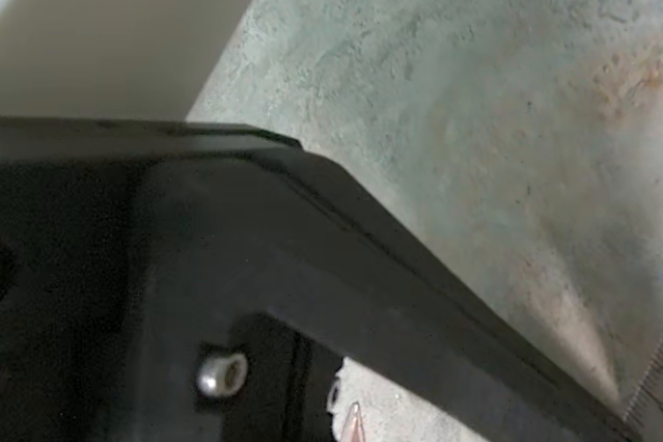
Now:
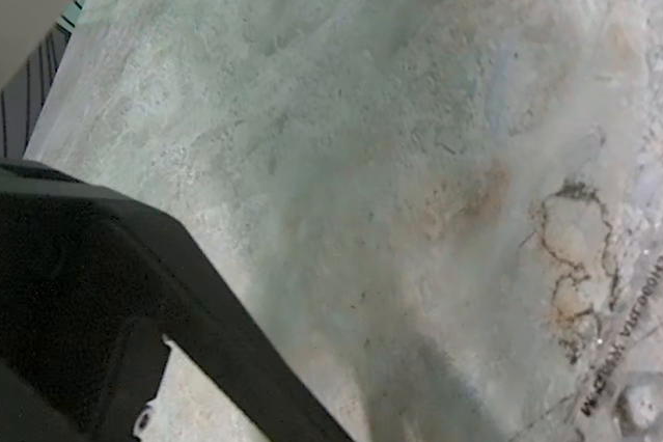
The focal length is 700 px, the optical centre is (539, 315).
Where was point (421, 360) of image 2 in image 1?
[606, 247]
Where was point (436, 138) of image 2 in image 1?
[601, 9]
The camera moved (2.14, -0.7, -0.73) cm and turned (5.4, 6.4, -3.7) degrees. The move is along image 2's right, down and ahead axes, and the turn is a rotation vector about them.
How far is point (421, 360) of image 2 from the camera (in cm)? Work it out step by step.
Match in image 1: (606, 247)
Lens distortion: small
Without the rotation = (606, 247) rotated by (-5.4, -6.4, 3.7) degrees = (530, 315)
Shift in x = 530 - 421 = 109 px
Pixels from centre = 530 - 539 = -9 px
Depth = (focal length * move right - pixels from centre * move ahead) / shift = (700 * 2.14 - (-9) * (-0.73)) / 109 = (1498 - 6.57) / 109 = 1491.43 / 109 = 13.7 cm
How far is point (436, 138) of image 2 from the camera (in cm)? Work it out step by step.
Match in image 1: (601, 9)
Lens distortion: small, but non-square pixels can throw off triangulation
Depth ≈ 14.7 cm
